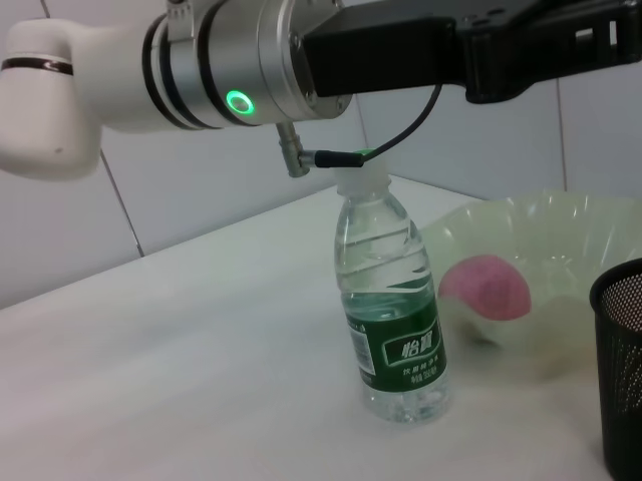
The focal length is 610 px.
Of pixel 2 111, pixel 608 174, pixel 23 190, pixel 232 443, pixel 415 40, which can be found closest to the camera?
pixel 415 40

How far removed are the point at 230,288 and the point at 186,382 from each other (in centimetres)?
17.4

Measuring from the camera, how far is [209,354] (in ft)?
1.780

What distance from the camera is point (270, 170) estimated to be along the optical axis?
0.893m

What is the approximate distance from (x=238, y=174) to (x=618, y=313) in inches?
24.75

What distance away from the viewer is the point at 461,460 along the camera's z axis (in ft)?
1.175

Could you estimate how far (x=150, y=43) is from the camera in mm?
320

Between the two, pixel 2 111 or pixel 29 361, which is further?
pixel 29 361

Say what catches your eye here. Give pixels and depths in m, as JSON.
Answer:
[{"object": "peach", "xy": [487, 291], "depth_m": 0.435}, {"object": "fruit plate", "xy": [562, 251], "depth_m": 0.533}]

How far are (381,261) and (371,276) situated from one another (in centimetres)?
1.1

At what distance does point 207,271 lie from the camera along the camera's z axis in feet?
2.385

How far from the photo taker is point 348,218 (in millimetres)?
363

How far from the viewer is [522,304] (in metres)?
0.441

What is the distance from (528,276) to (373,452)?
0.233 m

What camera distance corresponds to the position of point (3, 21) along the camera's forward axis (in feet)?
2.288

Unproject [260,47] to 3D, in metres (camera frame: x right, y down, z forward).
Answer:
(-0.031, -0.090, 0.282)

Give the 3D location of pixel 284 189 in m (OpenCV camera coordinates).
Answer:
(-0.065, -0.078, 0.911)

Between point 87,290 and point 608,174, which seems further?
point 87,290
